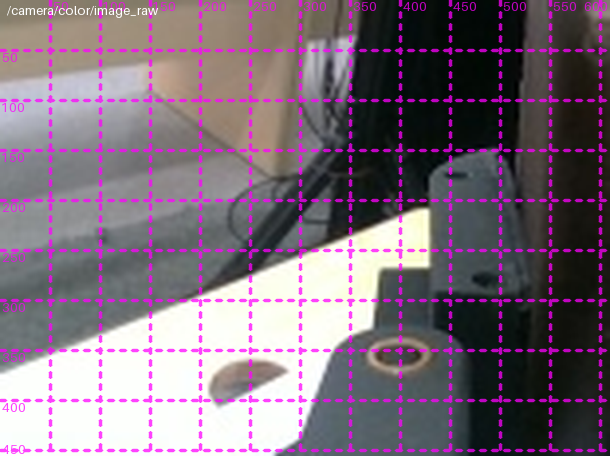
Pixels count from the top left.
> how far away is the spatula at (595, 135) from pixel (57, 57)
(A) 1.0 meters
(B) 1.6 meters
B
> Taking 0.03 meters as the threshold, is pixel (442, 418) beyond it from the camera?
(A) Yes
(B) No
A
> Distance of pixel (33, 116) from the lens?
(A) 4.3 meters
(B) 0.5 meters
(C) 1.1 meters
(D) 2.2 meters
D
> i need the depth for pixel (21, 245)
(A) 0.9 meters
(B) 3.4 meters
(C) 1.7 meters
C
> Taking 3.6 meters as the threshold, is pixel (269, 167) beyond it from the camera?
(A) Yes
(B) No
B
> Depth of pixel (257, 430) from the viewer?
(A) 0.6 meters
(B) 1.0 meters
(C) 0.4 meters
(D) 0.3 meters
C
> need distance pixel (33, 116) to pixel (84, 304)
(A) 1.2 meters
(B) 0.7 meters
B
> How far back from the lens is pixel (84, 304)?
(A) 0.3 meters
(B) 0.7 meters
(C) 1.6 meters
C
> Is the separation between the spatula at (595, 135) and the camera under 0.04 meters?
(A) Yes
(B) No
B
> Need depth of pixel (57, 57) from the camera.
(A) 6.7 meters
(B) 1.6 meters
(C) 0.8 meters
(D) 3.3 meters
B
